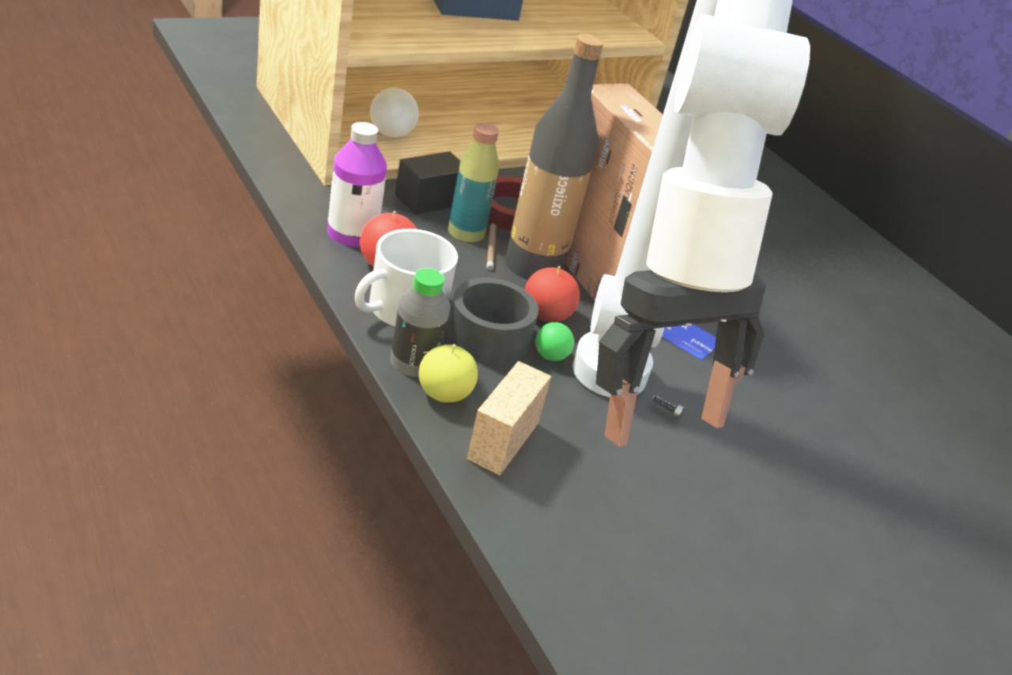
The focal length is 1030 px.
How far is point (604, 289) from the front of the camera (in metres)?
1.080

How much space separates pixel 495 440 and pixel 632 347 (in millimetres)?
295

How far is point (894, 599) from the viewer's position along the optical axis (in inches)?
38.47

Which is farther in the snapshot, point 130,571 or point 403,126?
point 130,571

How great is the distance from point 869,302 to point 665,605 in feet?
2.153

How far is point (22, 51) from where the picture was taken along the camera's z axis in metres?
3.056

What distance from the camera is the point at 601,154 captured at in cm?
121.8

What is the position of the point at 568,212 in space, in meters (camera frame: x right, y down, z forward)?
(0.074, -0.149, 1.228)

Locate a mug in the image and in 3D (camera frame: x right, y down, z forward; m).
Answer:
[406,257], at (-0.115, -0.093, 1.203)

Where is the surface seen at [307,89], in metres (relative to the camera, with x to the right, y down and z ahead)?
(-0.261, -0.327, 1.363)

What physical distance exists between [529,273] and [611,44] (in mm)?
401

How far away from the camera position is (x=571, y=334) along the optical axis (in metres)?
1.149

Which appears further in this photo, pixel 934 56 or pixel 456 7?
pixel 934 56

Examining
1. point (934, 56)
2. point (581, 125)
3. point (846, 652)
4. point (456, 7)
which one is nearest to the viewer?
point (846, 652)

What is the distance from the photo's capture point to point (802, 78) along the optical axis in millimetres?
654

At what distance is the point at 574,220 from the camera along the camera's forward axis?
4.090ft

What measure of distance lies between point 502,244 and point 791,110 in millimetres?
701

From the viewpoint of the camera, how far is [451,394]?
1.048 meters
